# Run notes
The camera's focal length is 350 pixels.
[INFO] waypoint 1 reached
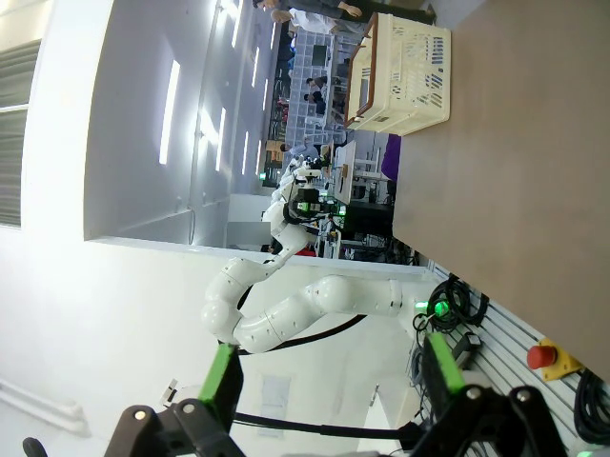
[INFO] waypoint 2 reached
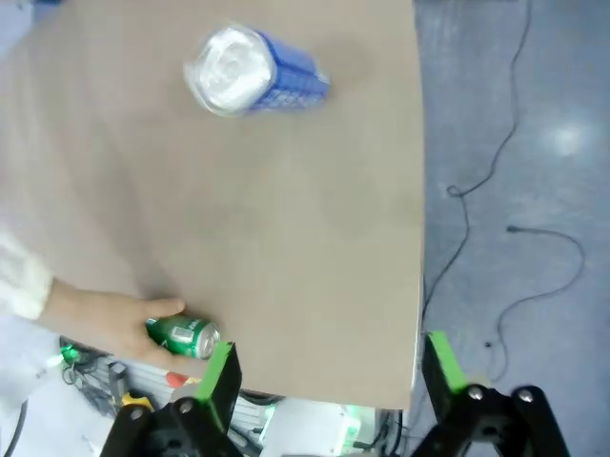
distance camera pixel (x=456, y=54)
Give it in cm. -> 95.2 cm
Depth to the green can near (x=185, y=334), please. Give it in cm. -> 39.4 cm
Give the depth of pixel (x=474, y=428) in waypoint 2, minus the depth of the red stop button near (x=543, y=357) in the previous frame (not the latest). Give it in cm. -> -32.0 cm
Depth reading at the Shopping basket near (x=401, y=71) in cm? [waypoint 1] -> 72.3 cm
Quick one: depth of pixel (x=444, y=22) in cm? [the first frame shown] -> 258.1 cm
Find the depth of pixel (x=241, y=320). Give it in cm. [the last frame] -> 41.1 cm
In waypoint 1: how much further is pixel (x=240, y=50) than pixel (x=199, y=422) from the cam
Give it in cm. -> 497.7 cm
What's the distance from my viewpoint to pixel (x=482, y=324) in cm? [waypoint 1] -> 73.2 cm
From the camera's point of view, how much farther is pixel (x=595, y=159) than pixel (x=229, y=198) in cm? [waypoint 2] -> 53.4 cm
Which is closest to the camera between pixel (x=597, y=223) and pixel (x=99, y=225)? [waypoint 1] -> Pixel (x=597, y=223)
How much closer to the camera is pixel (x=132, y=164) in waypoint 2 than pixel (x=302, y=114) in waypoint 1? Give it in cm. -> 594.7 cm
